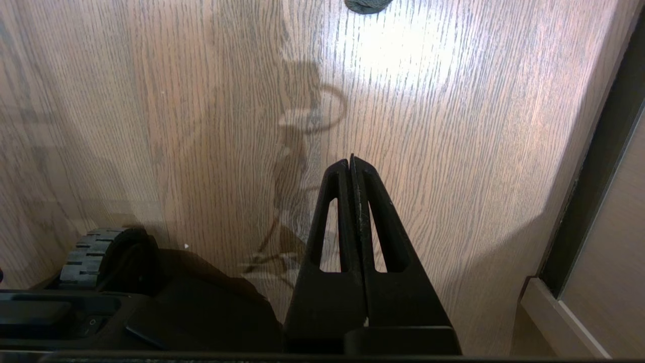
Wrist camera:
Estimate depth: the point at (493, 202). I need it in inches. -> That's 19.4 inches.
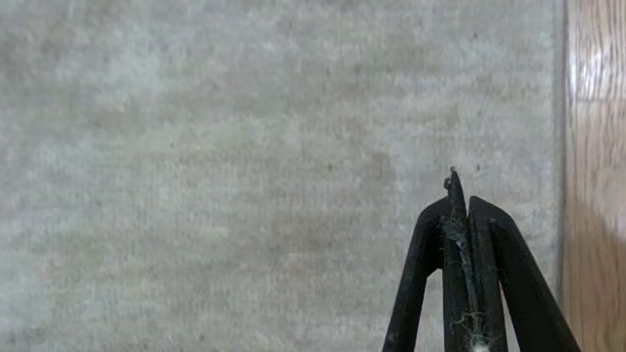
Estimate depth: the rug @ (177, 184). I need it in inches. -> That's 24.8 inches.
